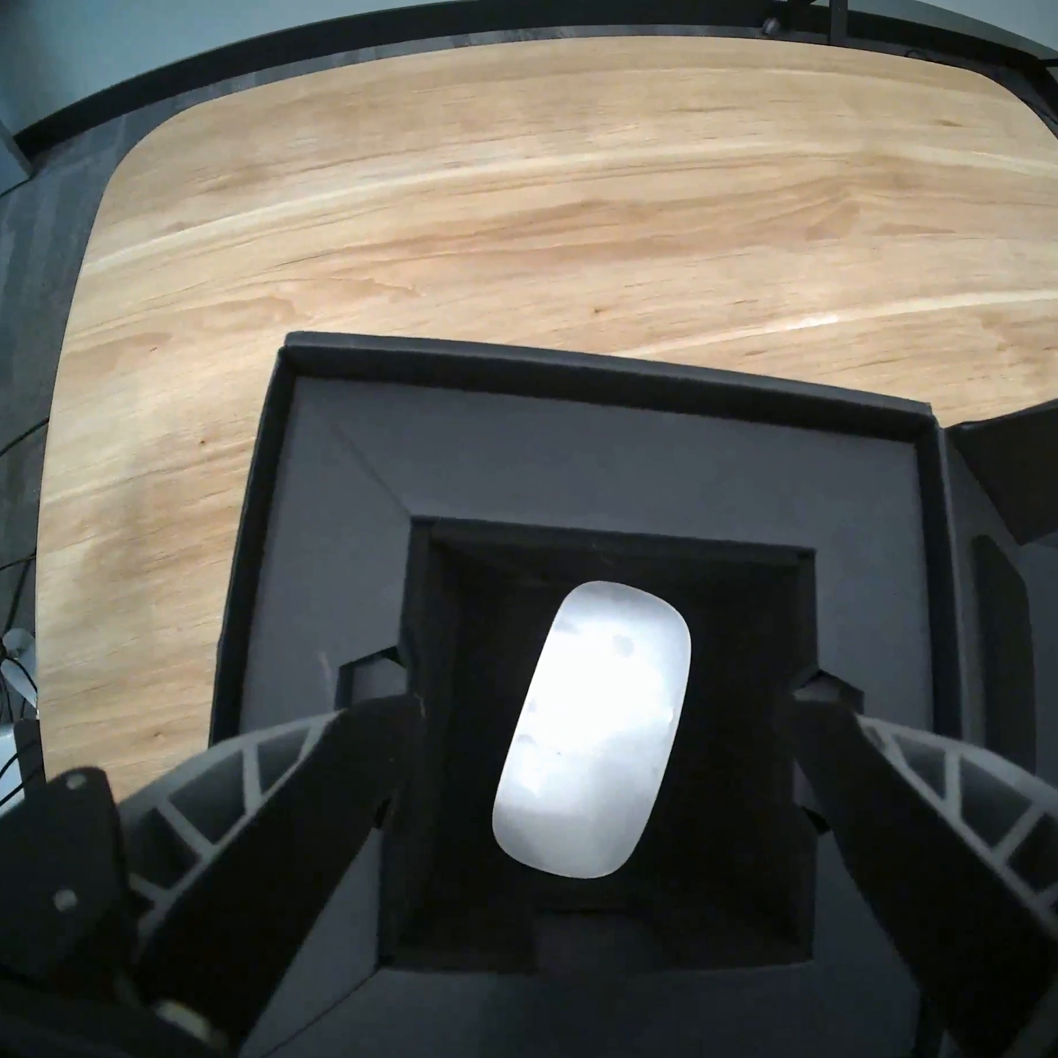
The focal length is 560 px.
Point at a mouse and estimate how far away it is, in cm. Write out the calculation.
Pixel: (592, 731)
Edges: (522, 707), (669, 756)
Size in pixels = √((669 − 522)² + (756 − 707)²) = 155 px
Actual size ≈ 5.7 cm
Depth = focal length × actual size ÷ size in pixels = 560 × 5.7 ÷ 155 = 20.6 cm
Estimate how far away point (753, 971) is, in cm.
14.2
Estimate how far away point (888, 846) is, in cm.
7.5
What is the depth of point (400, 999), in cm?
12.9
